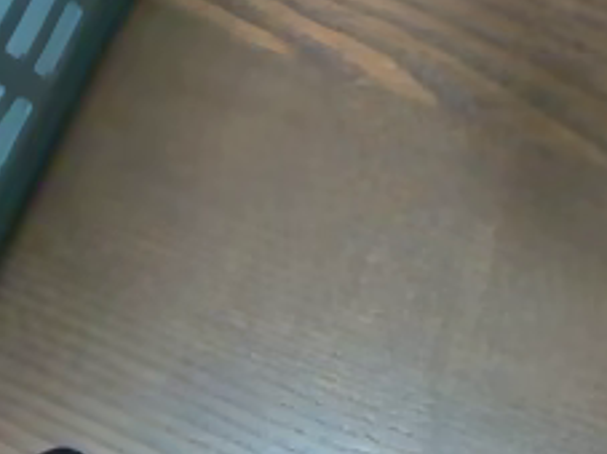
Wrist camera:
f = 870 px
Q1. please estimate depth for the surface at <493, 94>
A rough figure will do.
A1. The surface at <493, 94> is at a depth of 13 inches.

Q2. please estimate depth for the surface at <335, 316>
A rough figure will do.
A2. The surface at <335, 316> is at a depth of 13 inches.

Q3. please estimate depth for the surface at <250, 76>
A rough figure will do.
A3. The surface at <250, 76> is at a depth of 14 inches.

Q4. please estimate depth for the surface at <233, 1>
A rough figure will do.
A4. The surface at <233, 1> is at a depth of 14 inches.

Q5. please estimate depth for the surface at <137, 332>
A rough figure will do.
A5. The surface at <137, 332> is at a depth of 14 inches.

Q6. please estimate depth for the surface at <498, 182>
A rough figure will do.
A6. The surface at <498, 182> is at a depth of 13 inches.

